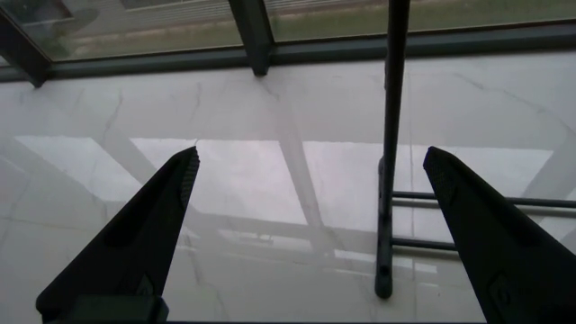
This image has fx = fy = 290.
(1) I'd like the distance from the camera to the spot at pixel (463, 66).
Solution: About 111.7 cm.
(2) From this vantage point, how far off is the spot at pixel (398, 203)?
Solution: About 84.1 cm.
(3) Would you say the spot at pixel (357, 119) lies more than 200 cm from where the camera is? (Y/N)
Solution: N.
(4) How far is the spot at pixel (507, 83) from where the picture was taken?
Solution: About 102.1 cm.
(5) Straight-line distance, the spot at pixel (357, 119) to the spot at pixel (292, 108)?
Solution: About 26.5 cm.
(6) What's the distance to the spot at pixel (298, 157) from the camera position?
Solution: About 101.8 cm.
